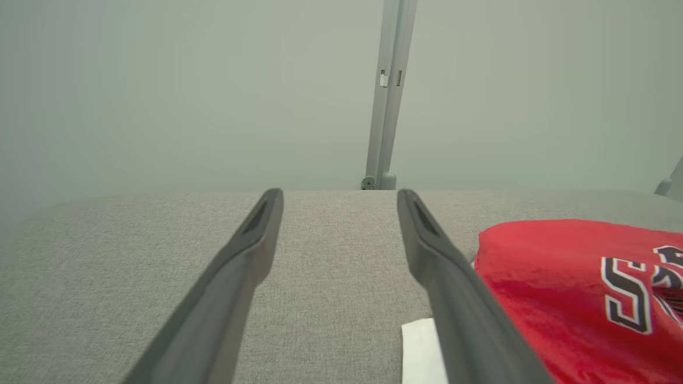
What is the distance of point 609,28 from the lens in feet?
2.12

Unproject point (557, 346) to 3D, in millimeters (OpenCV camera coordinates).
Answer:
(146, 105, 195)

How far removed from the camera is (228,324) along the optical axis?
0.06m

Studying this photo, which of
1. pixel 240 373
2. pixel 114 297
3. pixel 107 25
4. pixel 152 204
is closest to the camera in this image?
pixel 240 373

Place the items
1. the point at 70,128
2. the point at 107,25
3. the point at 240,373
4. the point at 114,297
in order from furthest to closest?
the point at 70,128
the point at 107,25
the point at 114,297
the point at 240,373

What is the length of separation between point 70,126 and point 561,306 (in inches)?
34.09

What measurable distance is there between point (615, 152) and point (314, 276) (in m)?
1.02

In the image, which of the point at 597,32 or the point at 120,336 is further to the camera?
the point at 597,32

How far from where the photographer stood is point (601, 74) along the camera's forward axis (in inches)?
27.52

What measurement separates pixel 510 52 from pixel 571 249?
0.60m

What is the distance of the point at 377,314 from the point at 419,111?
0.57 metres

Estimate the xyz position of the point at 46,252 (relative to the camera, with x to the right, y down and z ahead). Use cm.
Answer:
(-30.2, 6.2, 26.9)

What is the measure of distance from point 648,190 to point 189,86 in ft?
4.53

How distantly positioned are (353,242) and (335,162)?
0.43 meters

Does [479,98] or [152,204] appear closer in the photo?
[152,204]

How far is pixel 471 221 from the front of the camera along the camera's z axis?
362 mm

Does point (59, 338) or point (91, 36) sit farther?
point (91, 36)

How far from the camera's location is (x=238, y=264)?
7.3 centimetres

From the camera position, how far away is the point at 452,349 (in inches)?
2.50

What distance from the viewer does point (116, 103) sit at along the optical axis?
1.873ft

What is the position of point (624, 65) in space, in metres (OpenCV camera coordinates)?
(0.714, -0.318, 0.696)

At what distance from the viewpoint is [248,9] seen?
52.7cm

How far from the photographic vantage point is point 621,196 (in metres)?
0.48
